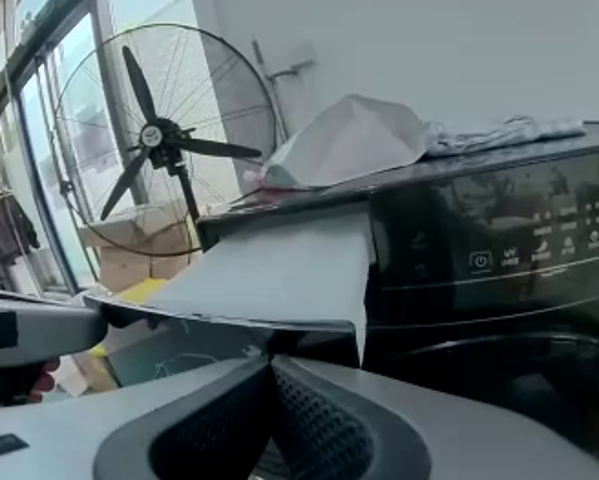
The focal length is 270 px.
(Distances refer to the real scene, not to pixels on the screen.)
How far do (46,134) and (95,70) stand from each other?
0.95 meters

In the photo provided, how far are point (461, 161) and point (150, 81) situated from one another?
3.240 feet

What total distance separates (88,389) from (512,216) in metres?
1.75

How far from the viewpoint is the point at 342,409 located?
7.3 centimetres

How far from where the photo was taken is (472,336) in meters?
0.21

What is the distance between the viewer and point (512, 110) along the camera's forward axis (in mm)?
725

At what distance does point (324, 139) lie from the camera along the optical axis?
27.0 cm

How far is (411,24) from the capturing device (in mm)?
717

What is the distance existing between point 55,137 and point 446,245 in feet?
9.21

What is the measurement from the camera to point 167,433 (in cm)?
5.9

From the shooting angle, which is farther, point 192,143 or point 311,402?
point 192,143

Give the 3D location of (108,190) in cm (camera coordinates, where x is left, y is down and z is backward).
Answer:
(143.5, -35.8, -177.7)

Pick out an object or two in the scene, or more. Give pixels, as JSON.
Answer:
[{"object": "drawer", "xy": [283, 271]}]

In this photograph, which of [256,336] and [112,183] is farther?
[112,183]

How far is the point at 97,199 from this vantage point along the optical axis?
1841 millimetres

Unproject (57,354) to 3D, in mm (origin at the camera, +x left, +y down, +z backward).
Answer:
(137, 69, -119)

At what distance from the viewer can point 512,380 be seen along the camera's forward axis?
0.20 m

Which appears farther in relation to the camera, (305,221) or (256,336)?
(305,221)
